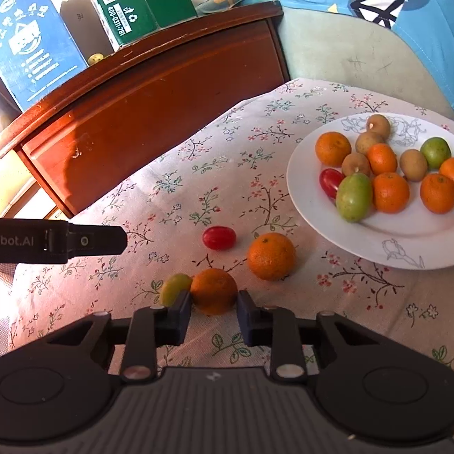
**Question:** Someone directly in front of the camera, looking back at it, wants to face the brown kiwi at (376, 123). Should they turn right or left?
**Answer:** left

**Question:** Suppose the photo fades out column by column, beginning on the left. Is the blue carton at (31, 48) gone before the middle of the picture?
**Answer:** yes

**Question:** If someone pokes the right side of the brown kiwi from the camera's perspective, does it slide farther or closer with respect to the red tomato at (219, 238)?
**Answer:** closer

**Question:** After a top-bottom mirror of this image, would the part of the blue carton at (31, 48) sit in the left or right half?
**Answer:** left

